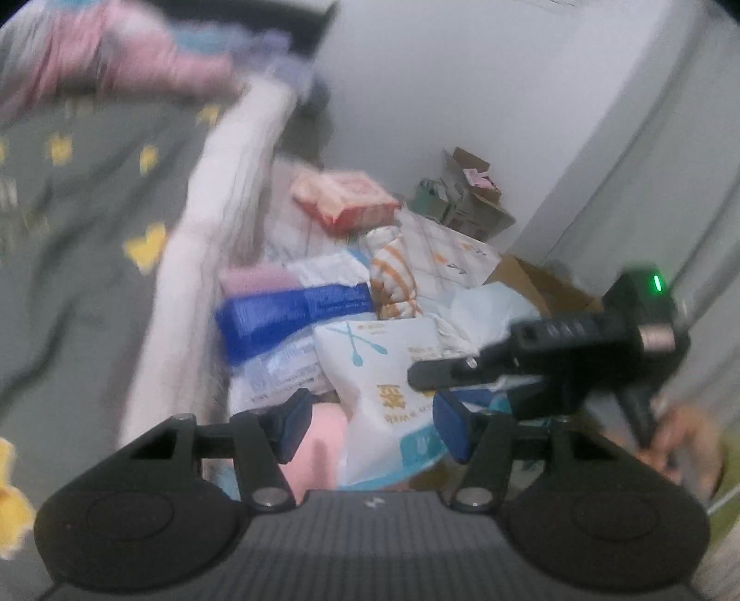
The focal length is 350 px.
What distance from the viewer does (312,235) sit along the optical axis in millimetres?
482

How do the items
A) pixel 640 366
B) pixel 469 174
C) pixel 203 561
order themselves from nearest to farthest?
pixel 203 561 < pixel 640 366 < pixel 469 174

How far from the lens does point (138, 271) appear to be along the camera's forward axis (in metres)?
0.219

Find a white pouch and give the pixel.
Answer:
(393,397)

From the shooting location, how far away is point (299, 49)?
132.4 cm

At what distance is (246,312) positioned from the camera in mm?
239

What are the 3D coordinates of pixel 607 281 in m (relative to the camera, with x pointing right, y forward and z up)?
(1.104, 1.385, 0.150)

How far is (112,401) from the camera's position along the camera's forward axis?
150mm

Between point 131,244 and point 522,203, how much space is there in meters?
1.818

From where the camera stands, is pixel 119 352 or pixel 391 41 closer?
pixel 119 352

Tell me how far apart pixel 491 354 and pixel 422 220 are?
587 mm

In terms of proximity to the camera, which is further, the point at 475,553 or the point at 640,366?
the point at 640,366

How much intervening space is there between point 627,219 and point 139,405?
1859 millimetres

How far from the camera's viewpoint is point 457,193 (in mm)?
1763

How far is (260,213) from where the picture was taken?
451 mm

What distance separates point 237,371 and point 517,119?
2.138 m

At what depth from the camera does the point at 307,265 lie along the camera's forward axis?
409 mm

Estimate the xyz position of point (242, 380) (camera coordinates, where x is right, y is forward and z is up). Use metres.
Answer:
(-0.099, 0.233, -0.049)
